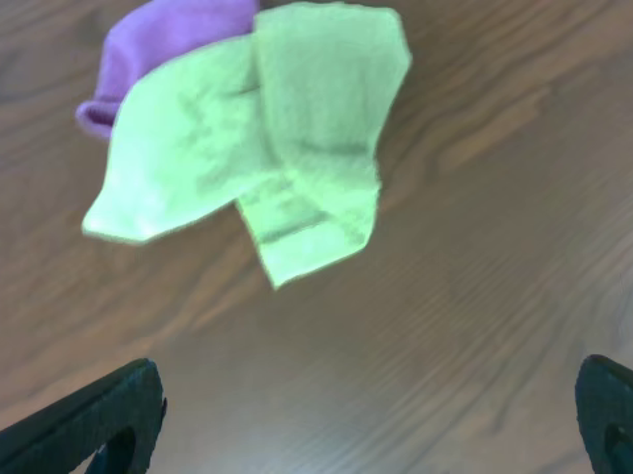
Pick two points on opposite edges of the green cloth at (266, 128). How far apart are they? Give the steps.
Actual size ~ 17.7 cm
Edge pixels: (130, 90), (374, 159)
Apparent size = sqrt((374 - 130)**2 + (159 - 90)**2) = 254 px
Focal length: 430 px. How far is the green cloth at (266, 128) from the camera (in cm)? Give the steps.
Depth = focal length * actual size / apparent size = 430 * 17.7 / 254 = 30.0 cm
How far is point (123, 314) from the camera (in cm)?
31.6
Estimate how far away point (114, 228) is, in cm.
29.9
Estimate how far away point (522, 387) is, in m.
0.306
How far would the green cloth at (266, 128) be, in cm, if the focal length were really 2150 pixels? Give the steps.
Depth = focal length * actual size / apparent size = 2150 * 17.7 / 254 = 149.8 cm
